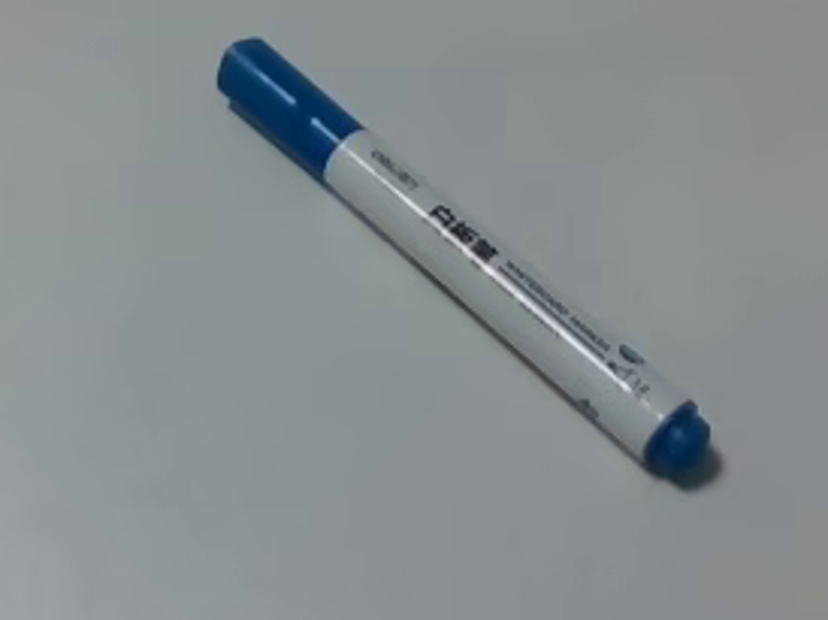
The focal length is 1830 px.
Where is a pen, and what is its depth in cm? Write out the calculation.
Pixel: (509, 294)
Opposite edges: (229, 50), (702, 460)
Size in pixels = sqrt((702 - 229)**2 + (460 - 50)**2) = 626 px
True size ~ 13.9 cm
Distance from the camera = focal length * true size / size in pixels = 1830 * 13.9 / 626 = 40.6 cm
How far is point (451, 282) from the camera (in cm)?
38.8
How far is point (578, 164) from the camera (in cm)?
41.4
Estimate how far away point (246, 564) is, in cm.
36.1
